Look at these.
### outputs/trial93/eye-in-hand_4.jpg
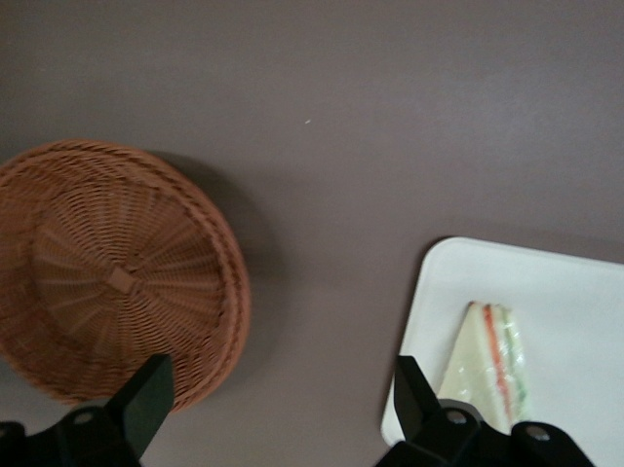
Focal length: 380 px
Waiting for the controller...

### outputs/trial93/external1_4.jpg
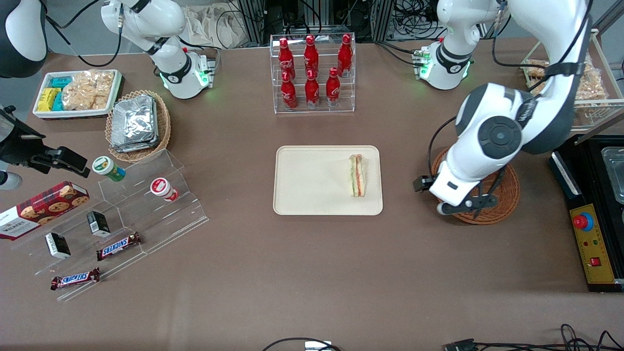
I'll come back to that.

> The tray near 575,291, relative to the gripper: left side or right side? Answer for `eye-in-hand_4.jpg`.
That's right.
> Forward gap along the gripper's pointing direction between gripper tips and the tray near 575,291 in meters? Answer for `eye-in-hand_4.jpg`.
0.221 m in the pointing direction.
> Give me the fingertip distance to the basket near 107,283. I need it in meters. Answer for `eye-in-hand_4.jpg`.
Estimated at 0.322 m.
